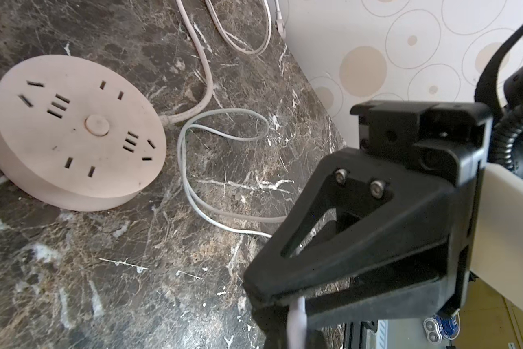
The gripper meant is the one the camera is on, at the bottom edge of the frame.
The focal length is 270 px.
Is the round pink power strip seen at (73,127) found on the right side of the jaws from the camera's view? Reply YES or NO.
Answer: NO
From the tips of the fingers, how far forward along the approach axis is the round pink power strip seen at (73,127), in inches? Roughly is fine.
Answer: 5 inches
